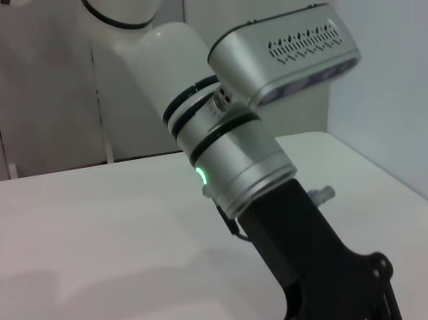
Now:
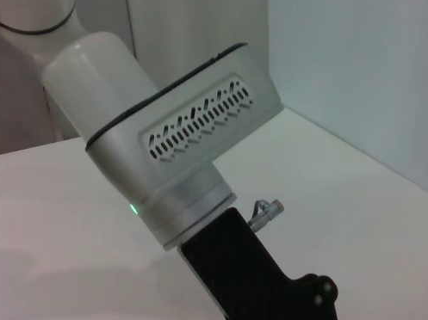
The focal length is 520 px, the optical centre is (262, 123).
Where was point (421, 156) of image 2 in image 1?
out of view
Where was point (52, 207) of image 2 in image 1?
[108, 230]
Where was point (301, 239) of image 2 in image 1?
hidden
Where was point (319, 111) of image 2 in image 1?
[379, 150]
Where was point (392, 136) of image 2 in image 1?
out of view
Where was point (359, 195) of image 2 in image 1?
[422, 246]
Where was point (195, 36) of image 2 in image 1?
hidden
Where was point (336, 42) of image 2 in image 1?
[404, 82]
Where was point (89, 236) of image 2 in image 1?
[144, 264]
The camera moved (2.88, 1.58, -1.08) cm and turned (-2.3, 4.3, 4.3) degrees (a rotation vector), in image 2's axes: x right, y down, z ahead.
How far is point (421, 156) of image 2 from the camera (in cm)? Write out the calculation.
In image 1: out of view, so can't triangulate
Depth by eye ≈ 60.3 cm
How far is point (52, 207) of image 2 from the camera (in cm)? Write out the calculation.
In image 1: (108, 230)
Lens distortion: small
Without the rotation = (108, 230) rotated by (2.3, -4.3, -4.3) degrees = (74, 224)
Parallax in x = 74 - 52 = 22 px
Pixels from centre = 74 - 262 = -188 px
Depth = (focal length · move right - pixels from centre · move ahead) / parallax = (520 · 2.88 - (-188) · (-1.08)) / 22 = (1497.6 - 203.04) / 22 = 1294.56 / 22 = 58.8 cm
